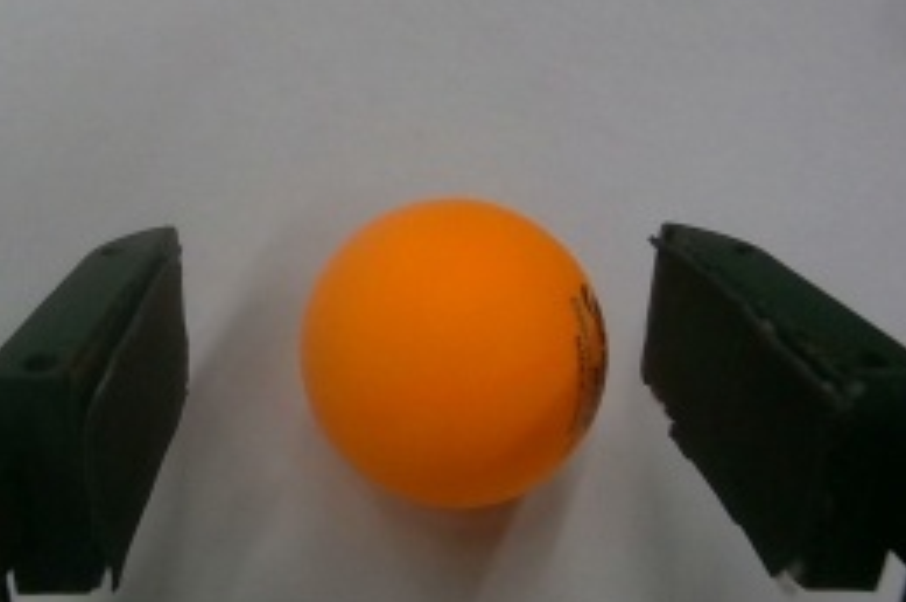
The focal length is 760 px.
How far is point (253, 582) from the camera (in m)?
0.104
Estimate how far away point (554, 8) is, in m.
0.182
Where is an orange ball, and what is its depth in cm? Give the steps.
Position in the image: (453, 327)
Endpoints: (453, 201), (453, 505)
Span in pixels = 505 − 201 = 304 px
Actual span ≈ 3.9 cm
Distance = focal length × actual span / span in pixels = 760 × 3.9 / 304 = 9.8 cm
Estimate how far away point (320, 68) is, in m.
0.161
